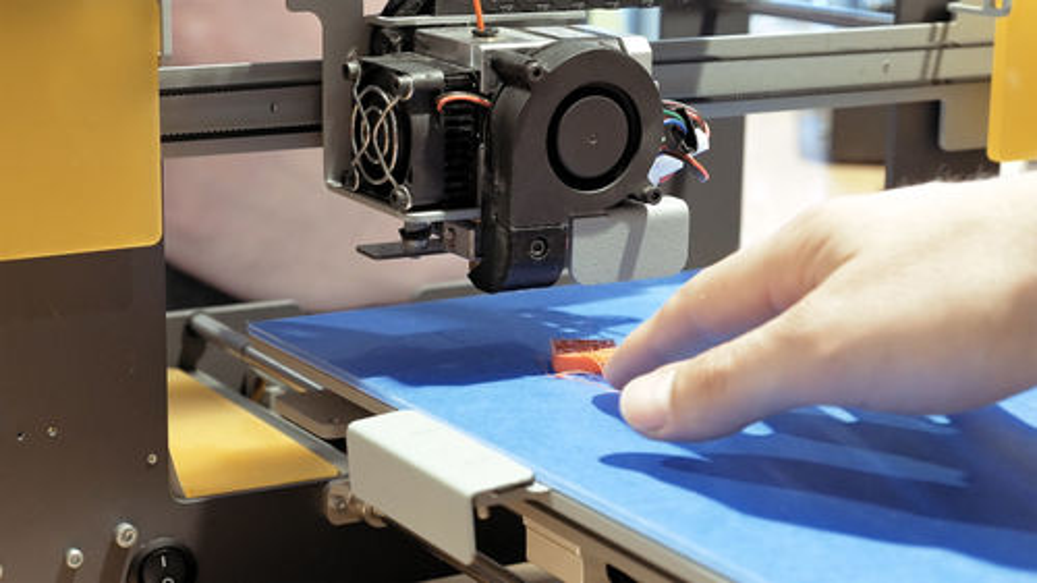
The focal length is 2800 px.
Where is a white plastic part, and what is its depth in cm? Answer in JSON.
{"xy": [428, 476], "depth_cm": 96.5}
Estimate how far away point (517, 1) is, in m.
1.159
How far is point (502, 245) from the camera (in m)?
1.088
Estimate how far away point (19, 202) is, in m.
1.058
